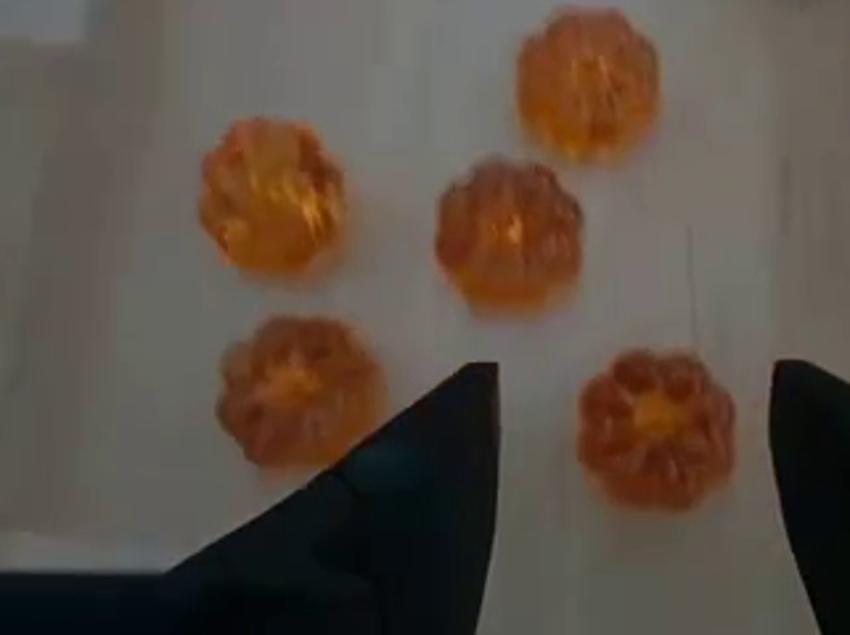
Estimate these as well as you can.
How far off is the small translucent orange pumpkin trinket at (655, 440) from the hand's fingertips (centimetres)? 2.0
